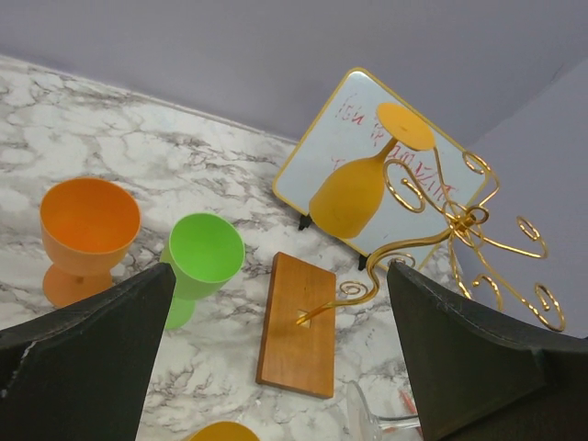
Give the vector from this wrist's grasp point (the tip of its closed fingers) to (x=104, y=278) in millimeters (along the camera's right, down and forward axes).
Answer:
(-238, 49, 304)

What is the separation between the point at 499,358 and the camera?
0.227 ft

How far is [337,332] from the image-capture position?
2.026 ft

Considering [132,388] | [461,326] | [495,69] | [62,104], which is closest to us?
[461,326]

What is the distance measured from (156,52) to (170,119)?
115 mm

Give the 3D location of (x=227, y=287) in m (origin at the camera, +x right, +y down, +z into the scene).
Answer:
(-0.107, 0.095, 0.553)

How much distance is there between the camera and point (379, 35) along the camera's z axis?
2.135ft

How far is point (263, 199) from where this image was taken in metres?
0.687

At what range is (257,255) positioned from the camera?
0.613 metres

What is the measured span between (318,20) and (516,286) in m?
0.738

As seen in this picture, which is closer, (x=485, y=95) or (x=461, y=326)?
(x=461, y=326)

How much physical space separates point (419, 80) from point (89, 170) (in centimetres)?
65.5

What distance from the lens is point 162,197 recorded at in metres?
0.574

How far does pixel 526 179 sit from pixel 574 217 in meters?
0.139

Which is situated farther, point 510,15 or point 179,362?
point 510,15

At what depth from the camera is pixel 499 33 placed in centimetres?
69.1

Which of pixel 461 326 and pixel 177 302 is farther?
pixel 177 302

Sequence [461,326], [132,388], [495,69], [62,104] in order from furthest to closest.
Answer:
[495,69]
[62,104]
[132,388]
[461,326]

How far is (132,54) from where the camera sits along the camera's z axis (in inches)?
23.81

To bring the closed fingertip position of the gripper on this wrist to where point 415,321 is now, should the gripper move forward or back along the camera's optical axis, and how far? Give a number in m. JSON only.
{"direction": "back", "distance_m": 0.032}

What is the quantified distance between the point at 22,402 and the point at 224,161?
64.4 cm

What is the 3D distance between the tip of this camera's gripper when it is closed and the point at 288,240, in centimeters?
51.9

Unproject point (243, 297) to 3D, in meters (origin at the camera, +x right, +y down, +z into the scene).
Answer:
(-0.082, 0.112, 0.558)

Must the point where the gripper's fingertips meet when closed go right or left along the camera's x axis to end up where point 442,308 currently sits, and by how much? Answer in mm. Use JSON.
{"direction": "right", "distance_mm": 46}

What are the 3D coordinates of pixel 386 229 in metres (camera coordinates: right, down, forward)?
(0.176, 0.008, 0.712)

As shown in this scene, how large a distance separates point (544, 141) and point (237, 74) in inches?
28.30

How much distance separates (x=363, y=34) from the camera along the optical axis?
0.645 m
